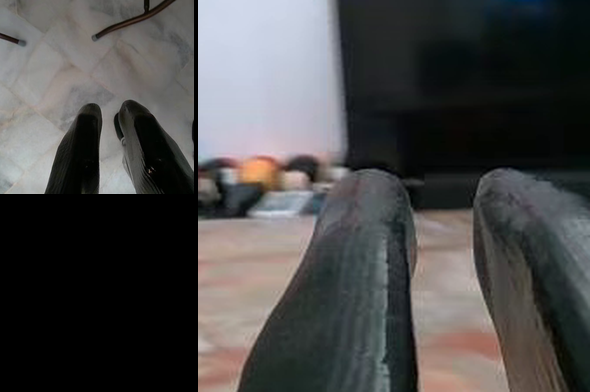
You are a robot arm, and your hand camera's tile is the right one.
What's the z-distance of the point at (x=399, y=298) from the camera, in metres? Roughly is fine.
Roughly 0.07m
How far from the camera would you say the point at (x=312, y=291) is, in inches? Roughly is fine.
Roughly 3in
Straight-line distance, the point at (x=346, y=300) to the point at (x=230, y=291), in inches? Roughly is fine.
Roughly 25in
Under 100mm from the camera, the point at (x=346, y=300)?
Yes
